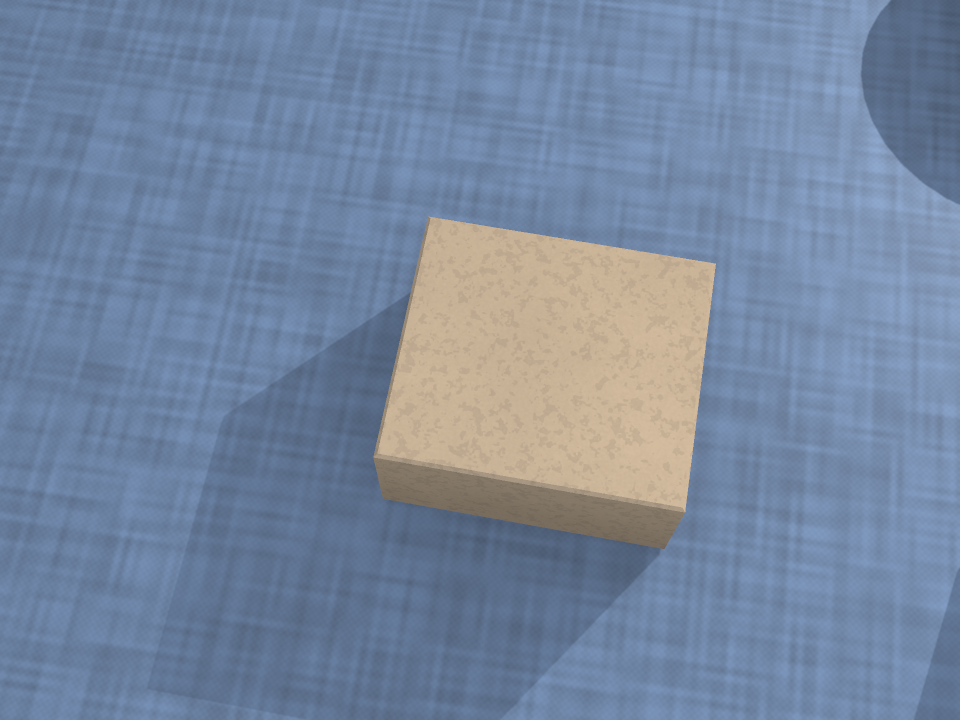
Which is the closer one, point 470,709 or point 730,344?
point 470,709

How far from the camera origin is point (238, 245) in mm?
334

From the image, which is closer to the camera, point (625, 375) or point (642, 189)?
point (625, 375)

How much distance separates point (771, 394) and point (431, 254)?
0.095 metres

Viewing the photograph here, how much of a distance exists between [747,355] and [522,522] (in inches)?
2.91

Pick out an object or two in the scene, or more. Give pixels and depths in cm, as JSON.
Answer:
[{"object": "box", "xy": [547, 383], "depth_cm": 28.3}]

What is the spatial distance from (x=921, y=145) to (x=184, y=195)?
0.668 feet

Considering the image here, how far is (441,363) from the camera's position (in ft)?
0.934

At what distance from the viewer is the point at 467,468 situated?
10.83 inches

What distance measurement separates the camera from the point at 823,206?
1.115ft

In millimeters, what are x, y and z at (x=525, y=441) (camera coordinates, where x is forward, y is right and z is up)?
(278, 10, -18)

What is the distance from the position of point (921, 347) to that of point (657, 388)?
0.280ft

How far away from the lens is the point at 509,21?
1.191 feet

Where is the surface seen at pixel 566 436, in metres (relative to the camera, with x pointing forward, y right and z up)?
(0.278, 0.019, -0.017)

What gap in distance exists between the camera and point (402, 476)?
0.939 feet

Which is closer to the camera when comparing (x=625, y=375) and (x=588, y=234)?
(x=625, y=375)

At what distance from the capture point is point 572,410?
0.921ft

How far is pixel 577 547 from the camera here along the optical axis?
30.3cm
